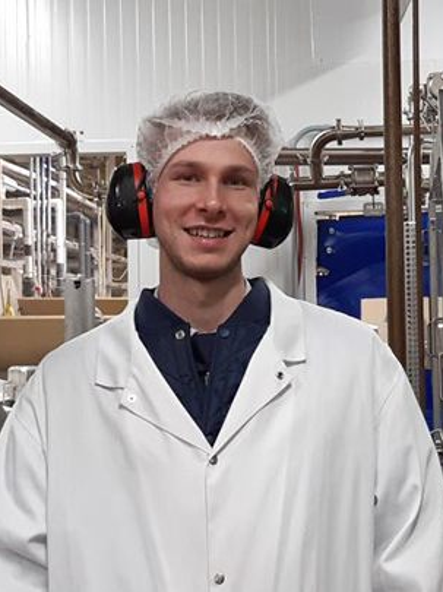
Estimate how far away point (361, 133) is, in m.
3.354
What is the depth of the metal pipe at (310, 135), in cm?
389.6
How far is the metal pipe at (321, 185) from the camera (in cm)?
336.7
